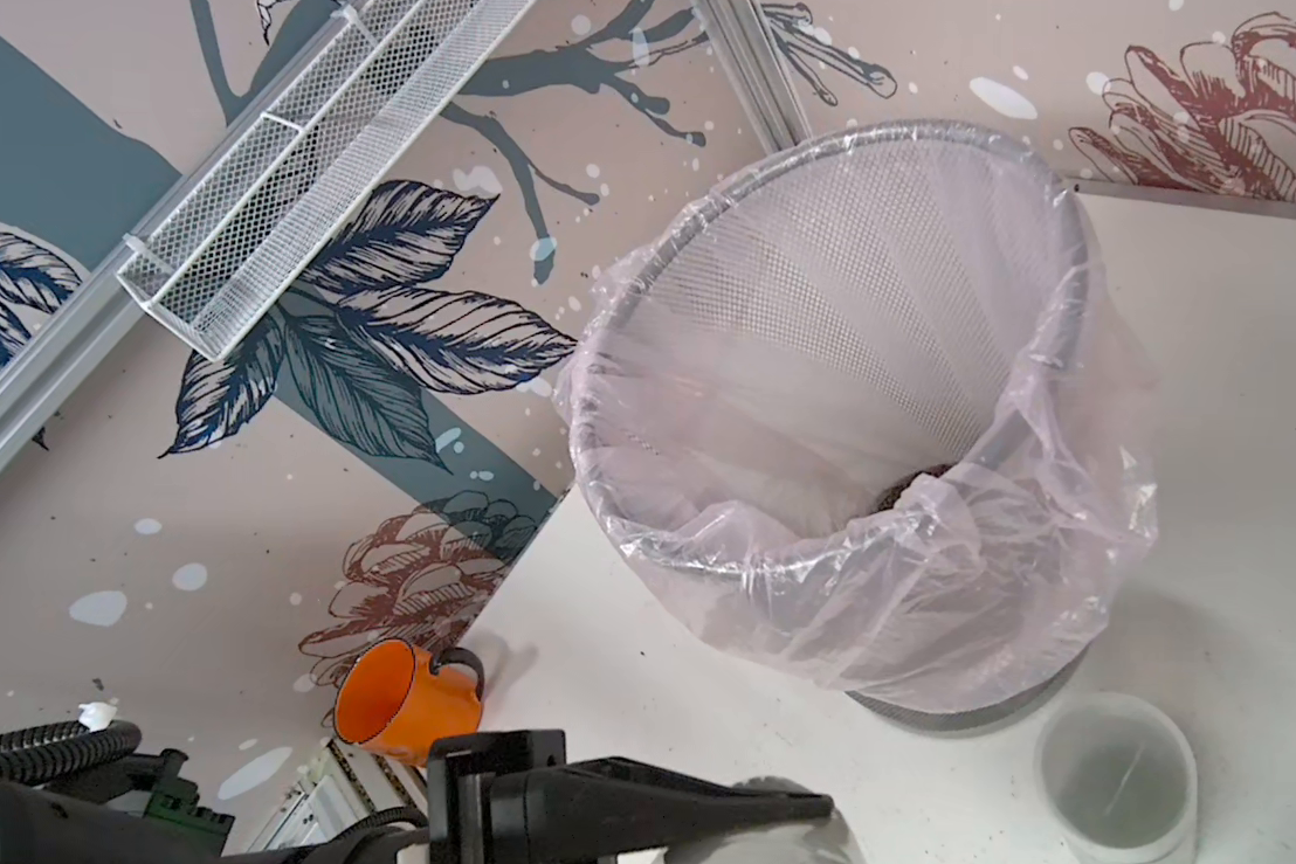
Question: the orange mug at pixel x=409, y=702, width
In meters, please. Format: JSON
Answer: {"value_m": 0.118}

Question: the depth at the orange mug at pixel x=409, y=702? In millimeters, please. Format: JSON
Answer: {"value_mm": 633}

